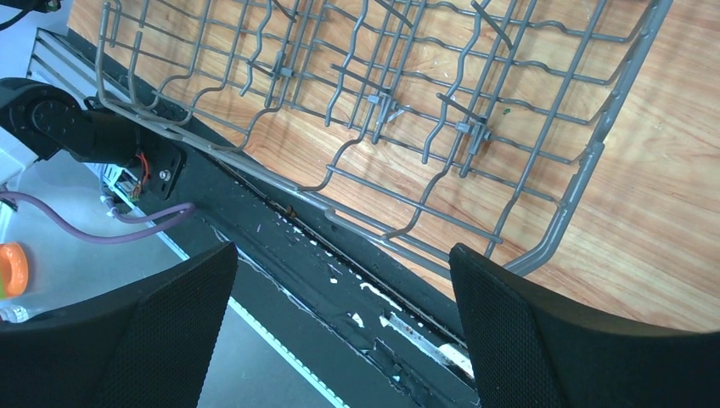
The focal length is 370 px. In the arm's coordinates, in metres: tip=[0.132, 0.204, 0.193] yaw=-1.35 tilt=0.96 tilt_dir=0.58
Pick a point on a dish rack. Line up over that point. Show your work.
Dish rack: pixel (284, 72)
Going straight down, the gripper lands at: (445, 226)
Gap right in the image ≈ -0.161 m
Gap up in the image ≈ 0.153 m
Image right, in the arm's axes = (cos(yaw), sin(yaw)) = (cos(-1.35), sin(-1.35)) = (0.219, -0.976)
Image up, in the arm's axes = (-sin(yaw), cos(yaw)) = (0.976, 0.219)
Move = gap right × image right + gap up × image up = -0.161 × (0.219, -0.976) + 0.153 × (0.976, 0.219) = (0.114, 0.191) m
New position = tip + move = (0.132, 0.204) + (0.114, 0.191) = (0.246, 0.395) m
Length of the move = √(0.114² + 0.191²) = 0.222 m
Lined up already (within 0.02 m)? 0.222 ≥ 0.02, so no
